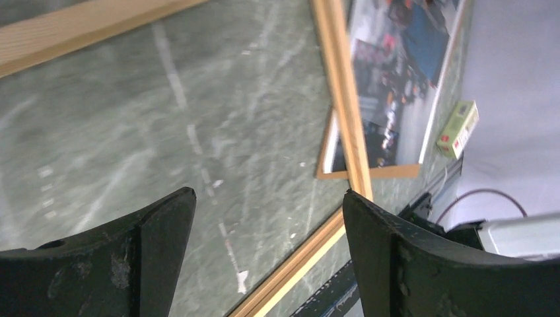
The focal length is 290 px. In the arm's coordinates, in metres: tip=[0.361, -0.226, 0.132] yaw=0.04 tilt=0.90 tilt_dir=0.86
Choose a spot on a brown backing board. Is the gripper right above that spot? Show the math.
Brown backing board: at (41, 37)
Spot straight below the gripper: (178, 150)
Offset right in the picture ≈ -0.075 m
Offset up in the picture ≈ 0.079 m
Picture right, in the arm's axes = (cos(yaw), sin(yaw)) = (cos(0.04), sin(0.04)) = (0.999, 0.040)
Picture up, in the arm's axes = (-sin(yaw), cos(yaw)) = (-0.040, 0.999)
Move = offset right × picture right + offset up × picture up = -0.075 × (0.999, 0.040) + 0.079 × (-0.040, 0.999) = (-0.078, 0.076) m
Target = tip + move = (0.361, -0.226) + (-0.078, 0.076) = (0.283, -0.150) m
Length of the move = √((-0.078)² + 0.076²) = 0.109 m
Lined up (within 0.02 m)? 0.109 ≥ 0.02, so no
